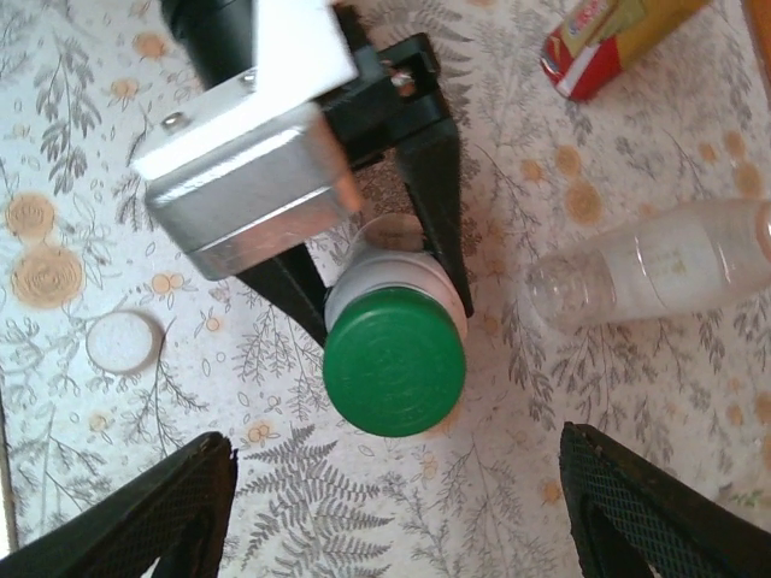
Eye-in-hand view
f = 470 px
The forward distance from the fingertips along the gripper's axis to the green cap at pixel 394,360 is 1.3 in.
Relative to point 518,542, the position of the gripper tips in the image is higher.
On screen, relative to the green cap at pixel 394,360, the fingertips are lower.
